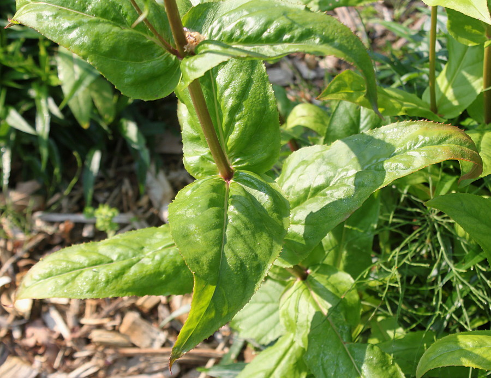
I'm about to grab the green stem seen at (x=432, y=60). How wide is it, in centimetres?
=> ~0.4 cm
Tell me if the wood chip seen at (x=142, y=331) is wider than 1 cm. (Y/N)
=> Y
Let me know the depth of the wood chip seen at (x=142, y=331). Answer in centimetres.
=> ~63.2 cm
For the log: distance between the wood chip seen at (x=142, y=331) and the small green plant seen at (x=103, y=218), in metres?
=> ~0.113 m
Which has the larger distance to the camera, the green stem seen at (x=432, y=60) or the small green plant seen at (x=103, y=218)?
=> the small green plant
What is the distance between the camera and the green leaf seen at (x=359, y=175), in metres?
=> ~0.402 m
